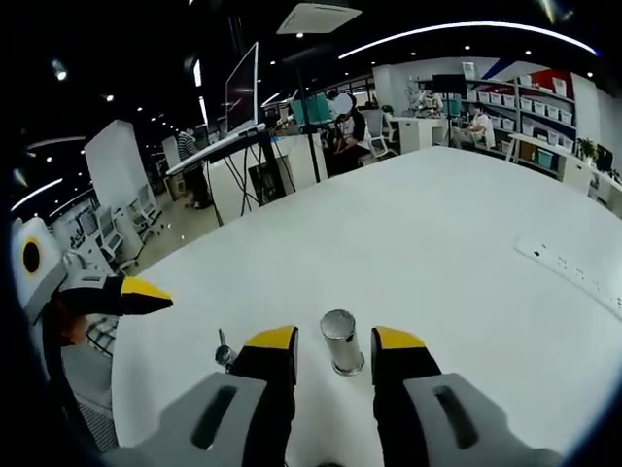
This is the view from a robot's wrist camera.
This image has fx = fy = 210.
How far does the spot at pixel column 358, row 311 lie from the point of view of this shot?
18.3cm
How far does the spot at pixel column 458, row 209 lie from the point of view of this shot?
29.8cm
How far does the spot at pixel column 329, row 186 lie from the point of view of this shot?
48.0cm
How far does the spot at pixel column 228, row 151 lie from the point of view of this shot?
47.6cm
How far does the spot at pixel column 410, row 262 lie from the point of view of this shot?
22.4cm
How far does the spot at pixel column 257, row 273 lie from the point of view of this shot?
25.6cm
